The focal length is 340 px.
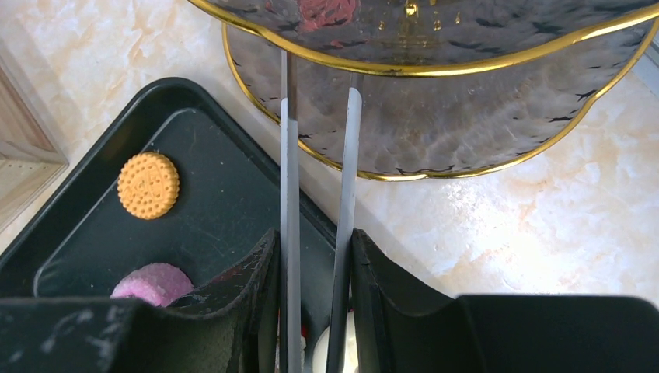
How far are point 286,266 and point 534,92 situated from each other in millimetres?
174

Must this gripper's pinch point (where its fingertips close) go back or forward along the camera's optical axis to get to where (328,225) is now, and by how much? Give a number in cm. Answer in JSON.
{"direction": "forward", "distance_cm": 5.2}

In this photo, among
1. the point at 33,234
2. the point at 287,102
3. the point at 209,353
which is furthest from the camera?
the point at 33,234

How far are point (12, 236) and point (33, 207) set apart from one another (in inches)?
1.27

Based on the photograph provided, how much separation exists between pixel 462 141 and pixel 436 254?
2.83 inches

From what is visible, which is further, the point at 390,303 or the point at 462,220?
the point at 462,220

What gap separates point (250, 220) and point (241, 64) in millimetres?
106

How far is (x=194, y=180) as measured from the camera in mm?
247

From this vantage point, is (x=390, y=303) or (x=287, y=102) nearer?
(x=390, y=303)

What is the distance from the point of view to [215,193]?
0.799 ft

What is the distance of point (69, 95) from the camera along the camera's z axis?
0.890 ft

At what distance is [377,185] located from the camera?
221mm

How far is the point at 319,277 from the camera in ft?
0.743

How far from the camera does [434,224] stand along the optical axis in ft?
0.700

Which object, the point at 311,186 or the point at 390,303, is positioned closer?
the point at 390,303

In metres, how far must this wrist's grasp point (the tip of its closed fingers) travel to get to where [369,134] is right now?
0.093

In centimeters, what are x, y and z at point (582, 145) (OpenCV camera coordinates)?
(15.0, -2.6, 19.8)

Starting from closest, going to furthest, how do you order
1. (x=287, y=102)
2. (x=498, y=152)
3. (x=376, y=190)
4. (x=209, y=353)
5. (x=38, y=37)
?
(x=209, y=353), (x=287, y=102), (x=498, y=152), (x=376, y=190), (x=38, y=37)

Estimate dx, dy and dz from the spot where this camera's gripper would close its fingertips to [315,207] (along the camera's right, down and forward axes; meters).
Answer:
(-0.005, -0.009, 0.055)

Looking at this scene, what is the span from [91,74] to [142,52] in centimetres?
4.9

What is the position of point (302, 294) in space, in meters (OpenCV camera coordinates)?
(-0.018, 0.072, 0.228)

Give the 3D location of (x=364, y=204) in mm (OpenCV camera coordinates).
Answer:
(23, 11, 222)

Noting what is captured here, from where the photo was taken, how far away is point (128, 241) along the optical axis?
10.11 inches

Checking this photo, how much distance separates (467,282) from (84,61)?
1.094 ft

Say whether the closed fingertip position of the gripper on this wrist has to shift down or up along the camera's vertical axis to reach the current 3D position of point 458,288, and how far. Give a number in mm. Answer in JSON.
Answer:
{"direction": "down", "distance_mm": 42}

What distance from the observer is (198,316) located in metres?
0.045

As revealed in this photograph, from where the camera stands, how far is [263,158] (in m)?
0.210
